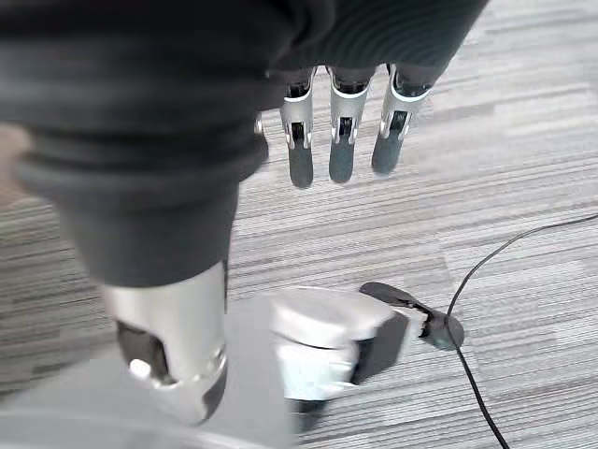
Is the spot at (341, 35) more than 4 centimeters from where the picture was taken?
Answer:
Yes.
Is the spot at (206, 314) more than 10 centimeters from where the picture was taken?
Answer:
No.
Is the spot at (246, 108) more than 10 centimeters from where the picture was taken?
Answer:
No.
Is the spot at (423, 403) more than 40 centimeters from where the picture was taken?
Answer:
Yes.
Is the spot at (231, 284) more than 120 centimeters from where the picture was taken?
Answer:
No.
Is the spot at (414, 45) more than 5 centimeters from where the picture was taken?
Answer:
Yes.
